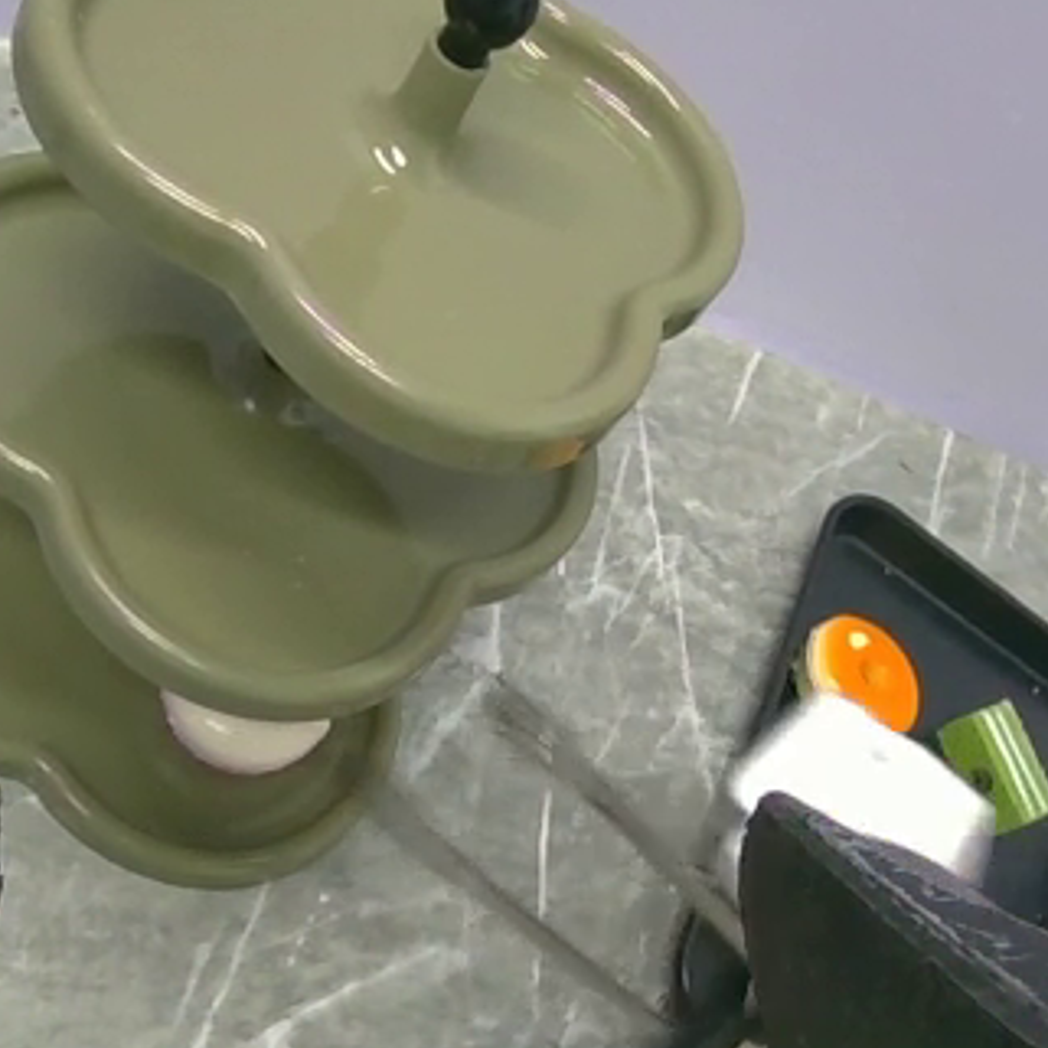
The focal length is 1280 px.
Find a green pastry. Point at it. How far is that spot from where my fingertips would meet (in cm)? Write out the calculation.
Where the fingertips would meet: at (366, 813), depth ≈ 14.9 cm
Green pastry: at (1000, 762), depth ≈ 68.2 cm
Ahead = object depth - fingertip depth = 68.2 - 14.9 = 53.3 cm
Right of the fingertips ≈ 31.9 cm
Down from the fingertips ≈ 3.6 cm
Distance = sqrt(ahead^2 + right^2 + down^2) = sqrt(53.3^2 + 31.9^2 + 3.6^2) = 62.2 cm
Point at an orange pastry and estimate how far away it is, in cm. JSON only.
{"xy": [863, 670], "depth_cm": 65.7}
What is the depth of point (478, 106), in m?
0.358
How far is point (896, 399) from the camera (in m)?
0.802
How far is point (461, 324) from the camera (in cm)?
32.0
